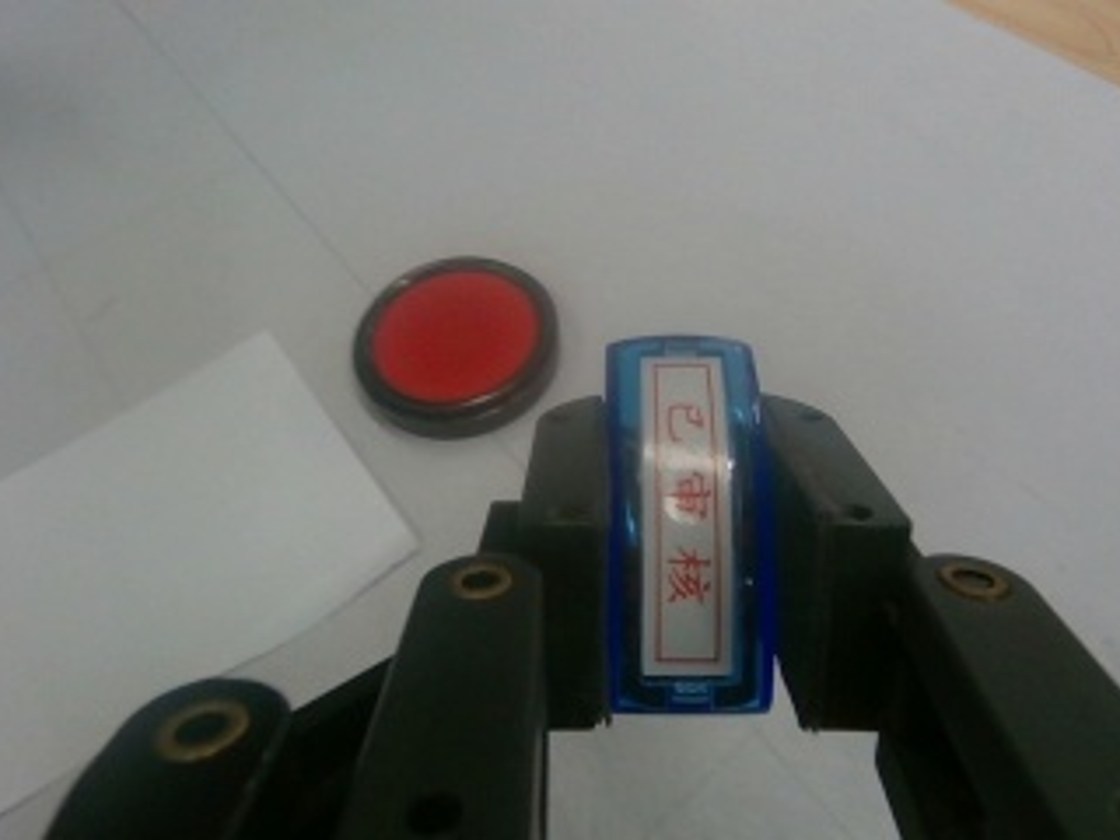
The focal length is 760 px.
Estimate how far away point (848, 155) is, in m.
0.31
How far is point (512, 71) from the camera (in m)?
0.35
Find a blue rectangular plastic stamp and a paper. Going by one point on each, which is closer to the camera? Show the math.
Blue rectangular plastic stamp: pixel (691, 495), depth ≈ 9.1 cm
Paper: pixel (183, 537), depth ≈ 23.4 cm
Comparison: 9.1 < 23.4
Closer: blue rectangular plastic stamp
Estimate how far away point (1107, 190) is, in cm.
28.8
